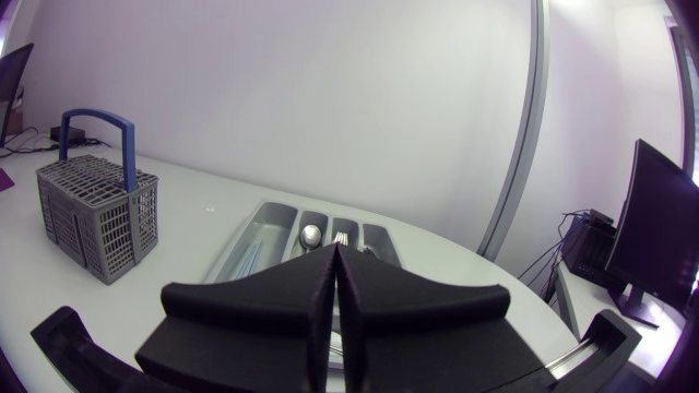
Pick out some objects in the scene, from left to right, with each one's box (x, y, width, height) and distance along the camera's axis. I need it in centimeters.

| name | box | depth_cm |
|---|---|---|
| gray cutlery tray | [204, 202, 197, 82] | 48.0 |
| silver spoon | [299, 225, 23, 26] | 48.6 |

